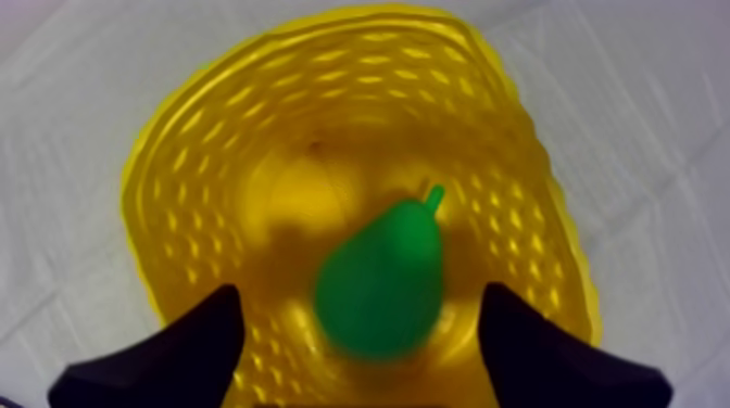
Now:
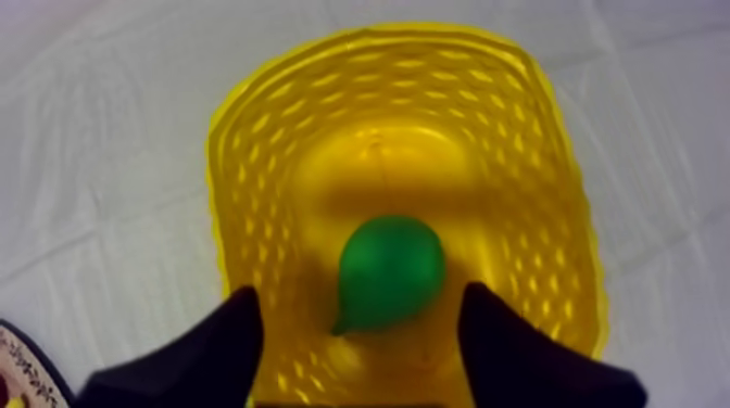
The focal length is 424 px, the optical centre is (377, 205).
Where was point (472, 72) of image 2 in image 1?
[404, 50]
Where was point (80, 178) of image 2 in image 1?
[30, 240]
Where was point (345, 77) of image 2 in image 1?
[261, 86]
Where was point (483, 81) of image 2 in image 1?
[420, 58]
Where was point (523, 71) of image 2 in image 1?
[461, 41]
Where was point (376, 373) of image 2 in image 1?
[364, 385]
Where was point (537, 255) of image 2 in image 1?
[511, 241]
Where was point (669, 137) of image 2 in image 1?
[640, 73]
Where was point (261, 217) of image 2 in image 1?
[205, 259]
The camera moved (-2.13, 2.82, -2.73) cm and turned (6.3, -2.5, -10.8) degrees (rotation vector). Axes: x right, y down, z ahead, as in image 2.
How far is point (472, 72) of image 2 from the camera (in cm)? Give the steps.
In image 1: (404, 50)
Lens distortion: too large to triangulate
Estimated depth ≈ 24.1 cm
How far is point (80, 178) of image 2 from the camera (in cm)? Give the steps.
In image 1: (30, 240)
Lens distortion: too large to triangulate
Estimated depth ≈ 29.9 cm
